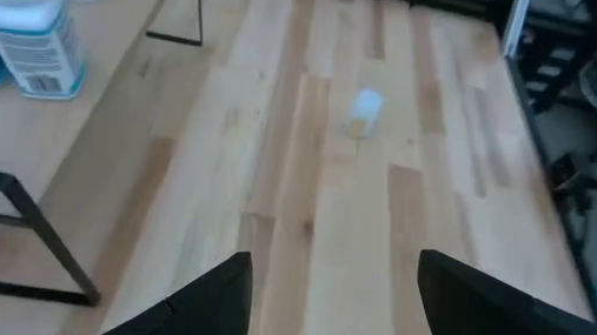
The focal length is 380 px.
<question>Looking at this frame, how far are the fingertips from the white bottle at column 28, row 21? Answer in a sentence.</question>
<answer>From the fingertips, the distance to the white bottle at column 28, row 21 comes to 9.5 in.</answer>
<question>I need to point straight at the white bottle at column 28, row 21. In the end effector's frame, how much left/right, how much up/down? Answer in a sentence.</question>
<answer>It's 6.8 in to the left and 3.1 in up in the gripper's frame.</answer>
